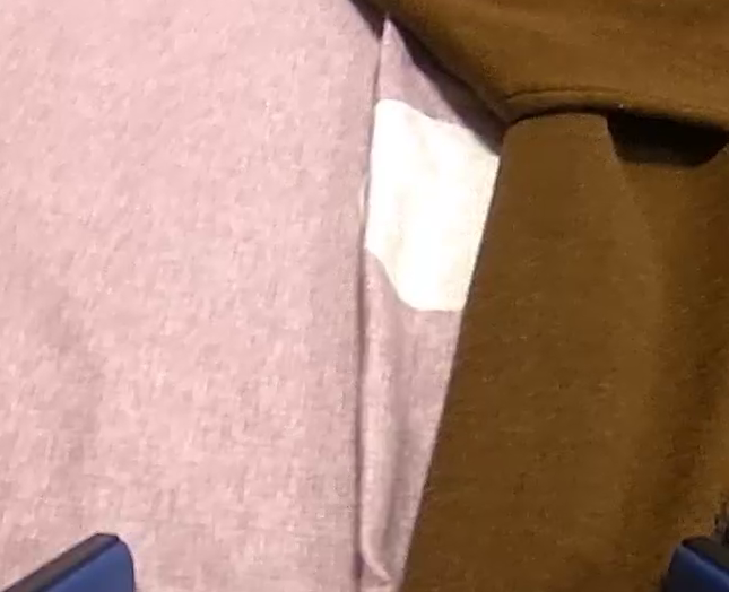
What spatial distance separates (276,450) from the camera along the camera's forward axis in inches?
6.88

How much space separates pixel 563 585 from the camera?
15.3cm

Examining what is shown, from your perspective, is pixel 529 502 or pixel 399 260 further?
pixel 399 260

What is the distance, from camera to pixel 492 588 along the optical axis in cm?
15.2

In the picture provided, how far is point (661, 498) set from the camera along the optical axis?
168mm

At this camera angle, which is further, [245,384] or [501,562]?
[245,384]

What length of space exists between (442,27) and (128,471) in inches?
6.27

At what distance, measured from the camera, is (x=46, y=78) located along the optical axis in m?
0.23

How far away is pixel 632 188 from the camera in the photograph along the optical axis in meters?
0.23

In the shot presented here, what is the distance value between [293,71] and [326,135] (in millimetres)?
29

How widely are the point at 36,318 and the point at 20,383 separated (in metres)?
0.02

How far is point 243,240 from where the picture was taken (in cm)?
20.7

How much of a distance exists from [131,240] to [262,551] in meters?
0.09

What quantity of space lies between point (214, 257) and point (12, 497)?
7.6 cm

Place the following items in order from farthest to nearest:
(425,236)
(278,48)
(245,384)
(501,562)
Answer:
1. (278,48)
2. (425,236)
3. (245,384)
4. (501,562)

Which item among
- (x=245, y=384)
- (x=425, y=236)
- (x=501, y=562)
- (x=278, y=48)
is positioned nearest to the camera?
(x=501, y=562)

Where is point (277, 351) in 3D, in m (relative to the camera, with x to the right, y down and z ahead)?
(-0.020, 0.013, 0.190)

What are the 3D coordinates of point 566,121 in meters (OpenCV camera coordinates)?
(0.056, -0.049, 0.227)

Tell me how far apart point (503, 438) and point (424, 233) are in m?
0.06

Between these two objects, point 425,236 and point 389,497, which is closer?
point 389,497

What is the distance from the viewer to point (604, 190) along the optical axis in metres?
0.21

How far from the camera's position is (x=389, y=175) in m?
0.22

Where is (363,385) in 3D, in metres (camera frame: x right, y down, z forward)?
(0.000, 0.019, 0.179)
